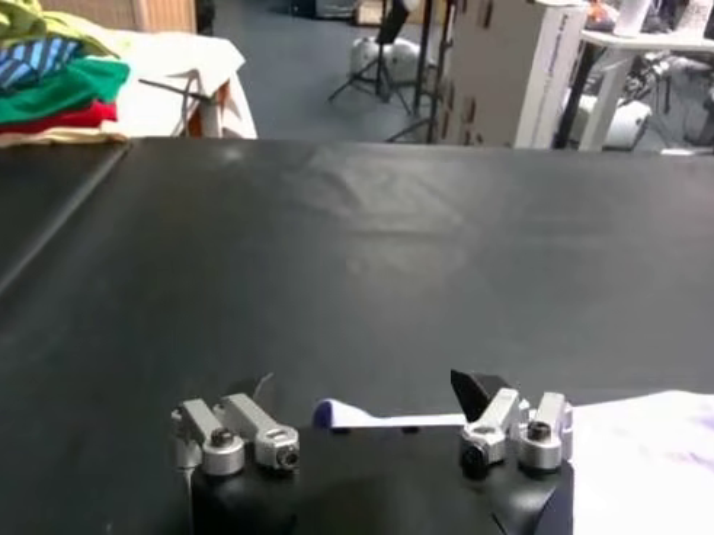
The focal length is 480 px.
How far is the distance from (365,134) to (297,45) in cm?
220.3

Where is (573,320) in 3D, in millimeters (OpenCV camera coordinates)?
(157, 38, 348)

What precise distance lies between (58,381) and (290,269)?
0.562 ft

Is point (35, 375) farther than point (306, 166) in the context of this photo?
No

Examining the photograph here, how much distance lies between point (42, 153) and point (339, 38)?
4.773 m

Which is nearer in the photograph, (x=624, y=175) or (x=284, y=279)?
(x=284, y=279)

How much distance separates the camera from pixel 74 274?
35.2 centimetres

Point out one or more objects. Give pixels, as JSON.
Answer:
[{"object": "T-shirt", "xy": [361, 419]}]

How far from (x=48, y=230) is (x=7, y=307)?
98 millimetres

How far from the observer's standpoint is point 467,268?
0.392 metres

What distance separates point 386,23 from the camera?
11.346ft

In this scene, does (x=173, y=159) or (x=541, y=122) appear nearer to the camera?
(x=173, y=159)

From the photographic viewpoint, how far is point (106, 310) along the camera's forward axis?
325 millimetres

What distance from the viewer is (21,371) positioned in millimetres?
277

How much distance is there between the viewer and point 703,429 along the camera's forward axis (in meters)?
0.275

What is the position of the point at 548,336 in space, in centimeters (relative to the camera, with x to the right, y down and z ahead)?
(13.3, 4.8, 33.4)

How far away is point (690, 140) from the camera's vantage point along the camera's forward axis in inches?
117.57

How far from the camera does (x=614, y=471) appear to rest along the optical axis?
0.249 meters
